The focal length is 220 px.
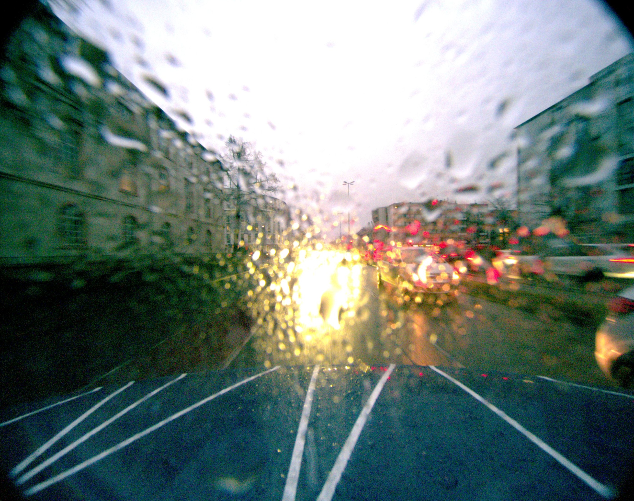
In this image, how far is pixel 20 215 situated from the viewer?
31.8 feet

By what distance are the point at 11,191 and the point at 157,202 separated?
860cm

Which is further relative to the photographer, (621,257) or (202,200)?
(202,200)

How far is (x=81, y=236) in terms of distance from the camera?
482 inches

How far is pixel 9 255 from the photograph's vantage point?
9.34 metres

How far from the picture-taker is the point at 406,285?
706cm

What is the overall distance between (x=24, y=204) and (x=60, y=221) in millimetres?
1515

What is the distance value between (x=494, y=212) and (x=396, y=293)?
37771 mm

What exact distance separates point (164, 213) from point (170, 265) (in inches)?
207

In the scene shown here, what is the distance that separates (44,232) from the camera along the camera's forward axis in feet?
34.4

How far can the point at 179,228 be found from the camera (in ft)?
67.2

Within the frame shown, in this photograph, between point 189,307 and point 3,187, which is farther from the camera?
point 3,187

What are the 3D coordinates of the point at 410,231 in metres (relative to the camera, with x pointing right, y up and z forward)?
(17.88, 4.14, 43.03)

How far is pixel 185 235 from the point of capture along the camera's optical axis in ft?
70.1

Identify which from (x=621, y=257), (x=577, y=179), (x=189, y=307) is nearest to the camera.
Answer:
(x=189, y=307)

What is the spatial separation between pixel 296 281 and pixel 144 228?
12.8 metres

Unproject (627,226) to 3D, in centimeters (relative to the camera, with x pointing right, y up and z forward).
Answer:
(2889, 246, 2081)

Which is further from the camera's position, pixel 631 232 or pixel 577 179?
pixel 577 179

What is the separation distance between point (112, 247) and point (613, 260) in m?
24.2

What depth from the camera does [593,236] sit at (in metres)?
23.2

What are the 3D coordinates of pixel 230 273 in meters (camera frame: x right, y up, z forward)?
(-6.57, -1.51, 16.70)

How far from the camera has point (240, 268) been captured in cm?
2038

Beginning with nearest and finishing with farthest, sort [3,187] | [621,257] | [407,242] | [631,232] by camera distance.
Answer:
[621,257]
[3,187]
[631,232]
[407,242]
